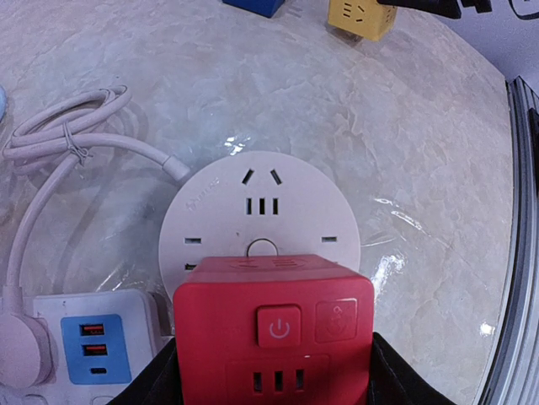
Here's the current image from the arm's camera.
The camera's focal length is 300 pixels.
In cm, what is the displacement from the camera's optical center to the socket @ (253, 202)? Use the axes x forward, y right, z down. (14.2, -0.8, 0.0)
